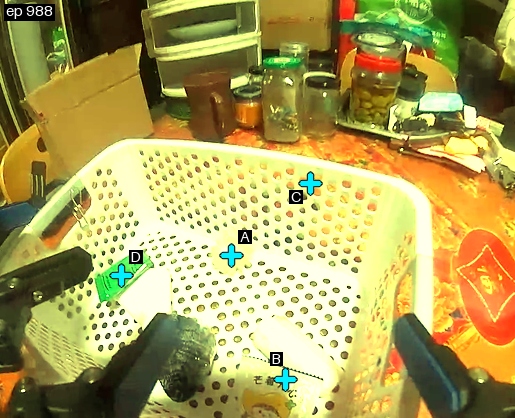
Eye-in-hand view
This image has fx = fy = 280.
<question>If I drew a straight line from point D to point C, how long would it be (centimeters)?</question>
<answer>20.7</answer>
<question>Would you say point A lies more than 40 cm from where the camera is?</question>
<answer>No</answer>
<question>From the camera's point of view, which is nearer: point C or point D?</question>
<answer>point C</answer>
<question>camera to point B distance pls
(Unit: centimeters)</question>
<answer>17.5</answer>
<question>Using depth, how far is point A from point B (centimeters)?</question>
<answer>14.6</answer>
